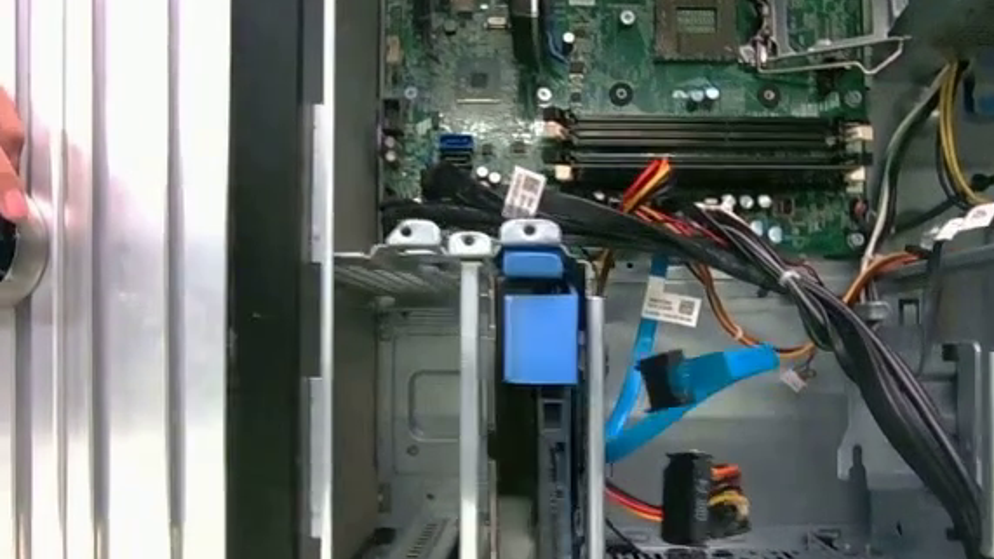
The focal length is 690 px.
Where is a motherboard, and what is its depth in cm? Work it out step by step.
Position in the image: (570, 44)
Endpoints: (383, 80), (866, 80)
Apparent size = 866 - 383 = 483 px
Actual size ~ 24.3 cm
Depth = focal length * actual size / apparent size = 690 * 24.3 / 483 = 34.7 cm
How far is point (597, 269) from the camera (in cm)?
29.6
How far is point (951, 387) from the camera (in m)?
0.351
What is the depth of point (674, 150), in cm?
33.9
